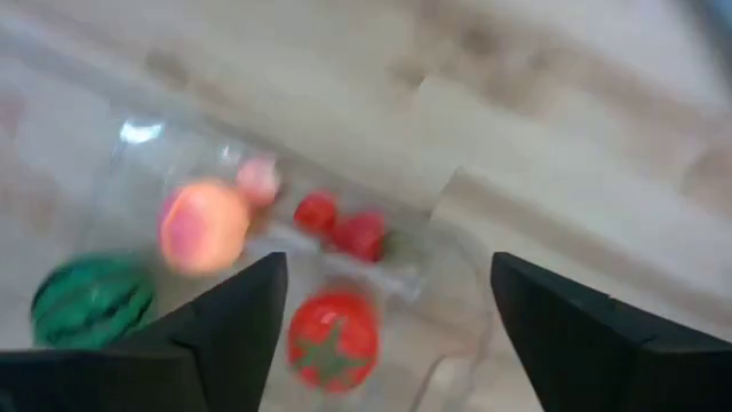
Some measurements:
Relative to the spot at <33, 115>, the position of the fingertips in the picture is lower.
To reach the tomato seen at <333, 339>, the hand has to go left.
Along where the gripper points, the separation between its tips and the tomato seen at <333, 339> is 2.5 in.
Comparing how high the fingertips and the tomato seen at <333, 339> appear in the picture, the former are higher.
